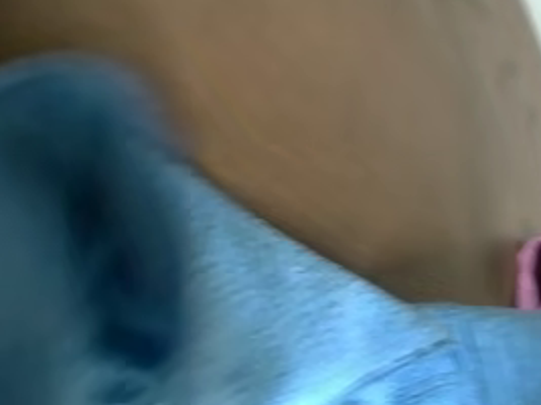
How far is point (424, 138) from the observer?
0.334 meters

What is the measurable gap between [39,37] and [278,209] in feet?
0.322

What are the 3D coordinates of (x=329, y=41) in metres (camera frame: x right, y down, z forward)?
(0.023, -0.060, 0.252)

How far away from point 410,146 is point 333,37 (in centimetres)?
8.5

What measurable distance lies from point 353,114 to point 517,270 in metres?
0.285

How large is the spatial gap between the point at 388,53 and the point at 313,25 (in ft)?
0.218

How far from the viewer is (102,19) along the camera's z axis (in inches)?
6.33

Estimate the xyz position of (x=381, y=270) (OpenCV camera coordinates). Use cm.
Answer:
(5.0, 3.0, 28.8)

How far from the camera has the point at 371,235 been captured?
279 millimetres

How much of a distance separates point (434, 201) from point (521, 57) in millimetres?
230

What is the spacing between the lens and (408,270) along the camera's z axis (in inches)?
12.33

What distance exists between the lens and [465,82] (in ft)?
1.279

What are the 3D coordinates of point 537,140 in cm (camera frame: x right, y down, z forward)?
(23.2, -5.4, 55.8)

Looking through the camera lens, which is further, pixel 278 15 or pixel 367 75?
pixel 367 75

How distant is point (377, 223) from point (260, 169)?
0.296ft

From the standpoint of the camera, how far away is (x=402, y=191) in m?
0.308

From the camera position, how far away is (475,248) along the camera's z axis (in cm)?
40.2

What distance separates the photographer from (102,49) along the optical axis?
0.527ft

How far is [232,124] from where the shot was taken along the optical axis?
0.660 ft
